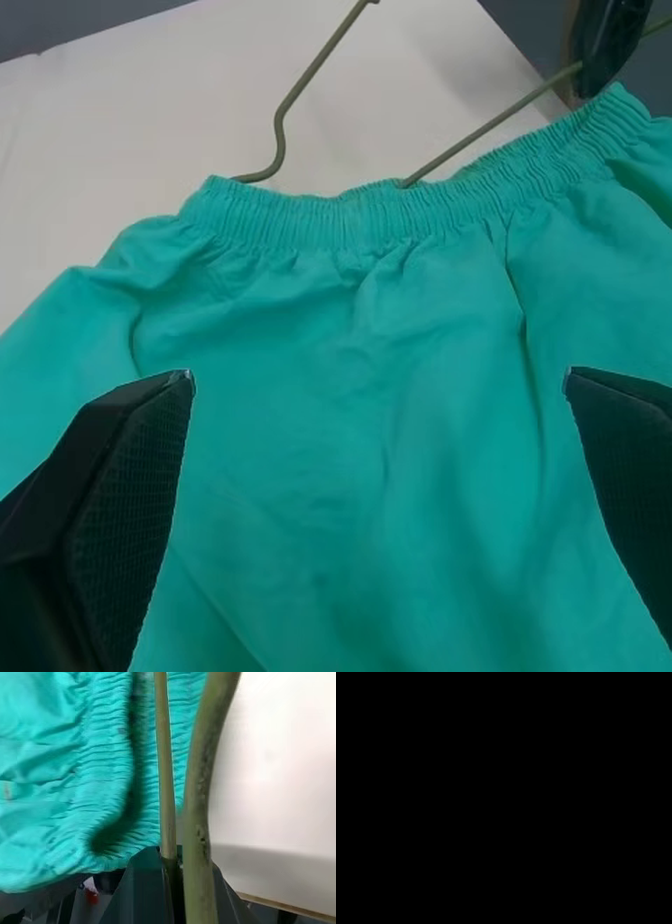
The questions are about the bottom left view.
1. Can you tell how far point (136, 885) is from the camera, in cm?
About 7.1 centimeters.
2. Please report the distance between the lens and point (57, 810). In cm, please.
About 12.3 centimeters.
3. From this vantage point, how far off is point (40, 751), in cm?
About 13.0 centimeters.
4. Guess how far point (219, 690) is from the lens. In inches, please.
About 2.6 inches.
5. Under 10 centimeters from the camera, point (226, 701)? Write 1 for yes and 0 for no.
1
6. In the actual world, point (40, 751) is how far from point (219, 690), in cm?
About 8.6 centimeters.
